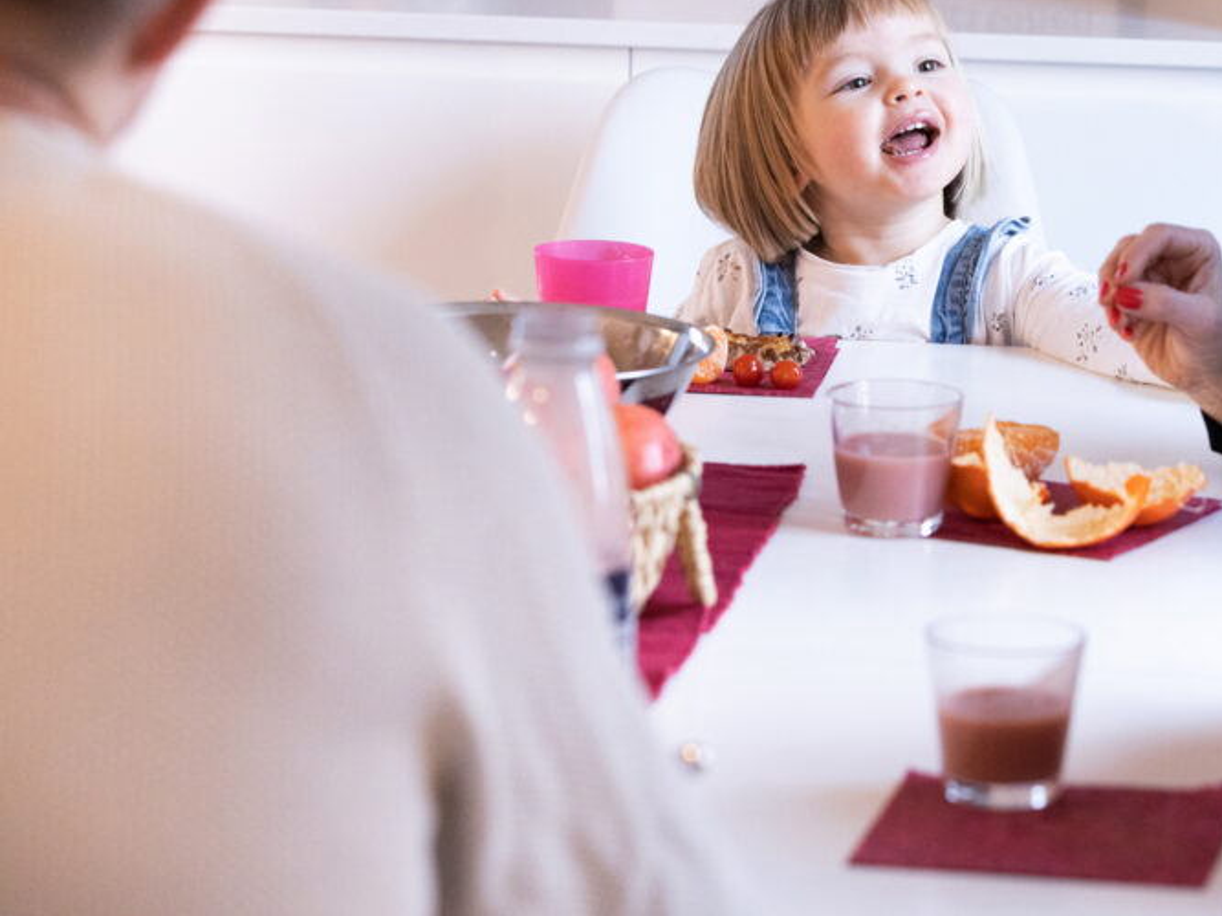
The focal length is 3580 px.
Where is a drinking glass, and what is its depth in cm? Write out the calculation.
Location: (1004, 706)
Edges: (1003, 810), (1006, 614)
Size in pixels = √((1006 − 1003)² + (810 − 614)²) = 196 px
Real size ≈ 8.7 cm
Distance from the camera = focal length × real size / size in pixels = 3580 × 8.7 / 196 = 158.9 cm
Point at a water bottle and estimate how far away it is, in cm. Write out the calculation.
Location: (579, 440)
Edges: (543, 306), (634, 658)
Size in pixels = √((634 − 543)² + (658 − 306)²) = 364 px
Real size ≈ 16.9 cm
Distance from the camera = focal length × real size / size in pixels = 3580 × 16.9 / 364 = 166.2 cm
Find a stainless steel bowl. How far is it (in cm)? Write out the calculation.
Location: (625, 341)
Edges: (438, 306), (695, 363)
Size in pixels = √((695 − 438)² + (363 − 306)²) = 263 px
Real size ≈ 15.8 cm
Distance from the camera = focal length × real size / size in pixels = 3580 × 15.8 / 263 = 215.1 cm
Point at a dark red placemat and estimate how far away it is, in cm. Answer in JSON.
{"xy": [1058, 834], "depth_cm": 157.9}
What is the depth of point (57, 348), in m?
1.284
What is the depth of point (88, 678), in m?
1.298
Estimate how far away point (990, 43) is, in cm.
298.9
